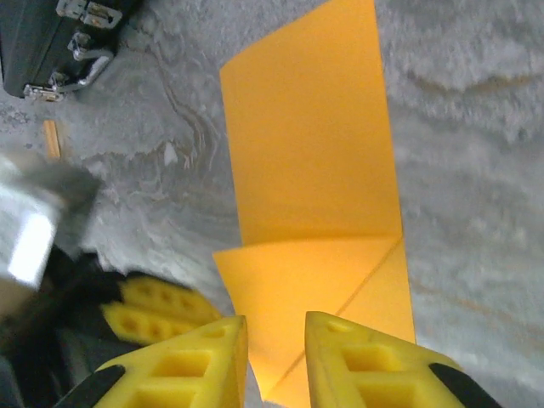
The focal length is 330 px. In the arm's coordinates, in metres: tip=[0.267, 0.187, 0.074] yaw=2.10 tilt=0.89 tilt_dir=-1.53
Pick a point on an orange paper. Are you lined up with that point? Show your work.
Orange paper: at (310, 144)
Where the gripper would land if lowered straight down: (386, 283)
Error right in the picture ≈ -0.037 m
Error up in the picture ≈ 0.059 m
Picture right, in the arm's axes = (cos(yaw), sin(yaw)) = (cos(2.10), sin(2.10)) = (-0.505, 0.863)
Picture up, in the arm's axes = (-sin(yaw), cos(yaw)) = (-0.863, -0.505)
Move = error right × picture right + error up × picture up = -0.037 × (-0.505, 0.863) + 0.059 × (-0.863, -0.505) = (-0.032, -0.062) m
New position = tip + move = (0.267, 0.187) + (-0.032, -0.062) = (0.235, 0.125) m
Distance to move = √((-0.032)² + (-0.062)²) = 0.070 m
Lined up (within 0.02 m)? 0.070 ≥ 0.02, so no
